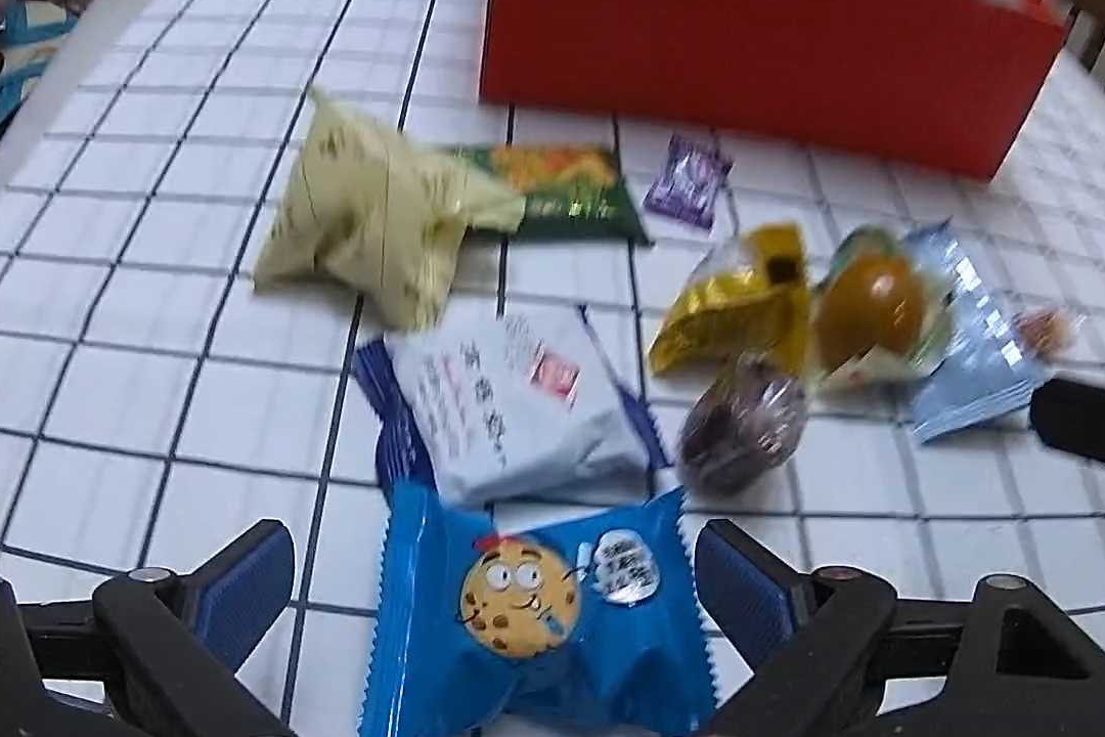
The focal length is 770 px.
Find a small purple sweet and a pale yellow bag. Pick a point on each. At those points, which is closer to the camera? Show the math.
Small purple sweet: pixel (689, 177), depth: about 30.2 cm
Pale yellow bag: pixel (370, 208), depth: about 23.3 cm
Compare the depths: 23.3 < 30.2
Closer: pale yellow bag
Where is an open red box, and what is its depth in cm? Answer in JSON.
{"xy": [749, 44], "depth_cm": 30.1}
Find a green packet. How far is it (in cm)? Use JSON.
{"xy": [564, 188], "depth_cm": 28.4}
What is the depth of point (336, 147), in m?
0.235
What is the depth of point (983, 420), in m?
0.233
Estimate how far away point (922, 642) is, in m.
0.083
